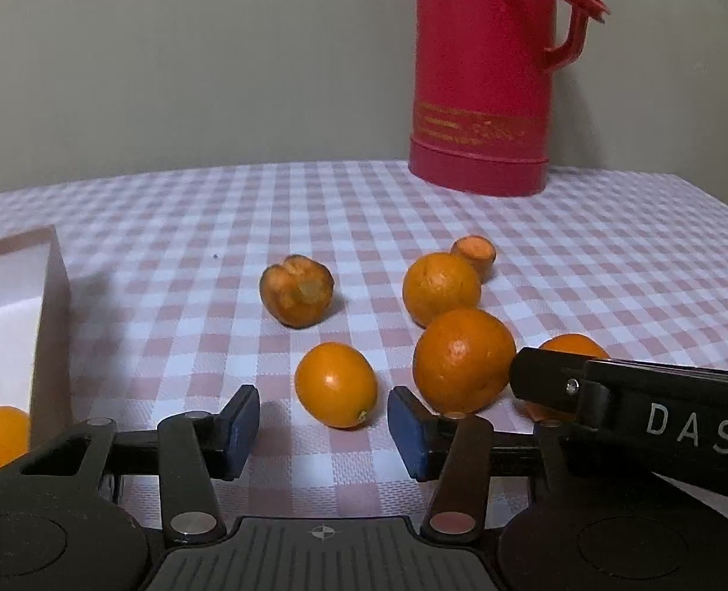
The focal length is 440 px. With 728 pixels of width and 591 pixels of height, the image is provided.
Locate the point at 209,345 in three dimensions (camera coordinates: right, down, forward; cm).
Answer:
(-7.5, 2.4, 20.4)

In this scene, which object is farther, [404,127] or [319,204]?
[404,127]

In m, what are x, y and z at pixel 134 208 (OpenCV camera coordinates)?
(-0.207, -0.079, 0.357)

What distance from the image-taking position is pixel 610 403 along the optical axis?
0.083 meters

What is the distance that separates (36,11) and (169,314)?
0.481 m

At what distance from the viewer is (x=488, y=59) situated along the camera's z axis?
343 mm

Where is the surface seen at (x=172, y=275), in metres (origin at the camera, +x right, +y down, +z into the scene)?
(-0.120, -0.013, 0.259)

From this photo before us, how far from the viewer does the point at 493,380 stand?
158 mm

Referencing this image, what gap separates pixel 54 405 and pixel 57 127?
1.573ft

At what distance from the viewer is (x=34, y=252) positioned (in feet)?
0.682

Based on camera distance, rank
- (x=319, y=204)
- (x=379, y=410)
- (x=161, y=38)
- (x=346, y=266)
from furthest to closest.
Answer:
(x=161, y=38) > (x=319, y=204) > (x=346, y=266) > (x=379, y=410)

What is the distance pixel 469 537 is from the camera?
0.196 ft

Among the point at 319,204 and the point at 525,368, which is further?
the point at 319,204

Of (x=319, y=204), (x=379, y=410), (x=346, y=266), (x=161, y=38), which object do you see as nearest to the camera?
(x=379, y=410)

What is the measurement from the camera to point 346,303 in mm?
241

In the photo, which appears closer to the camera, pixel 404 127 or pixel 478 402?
pixel 478 402

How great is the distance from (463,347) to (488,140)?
0.947ft

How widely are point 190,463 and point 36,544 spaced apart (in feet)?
0.120

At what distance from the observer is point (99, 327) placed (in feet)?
0.686

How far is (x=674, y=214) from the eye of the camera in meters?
0.406

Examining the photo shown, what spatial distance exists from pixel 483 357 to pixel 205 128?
44.6cm

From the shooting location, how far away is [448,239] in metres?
0.317

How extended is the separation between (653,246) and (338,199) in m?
0.287
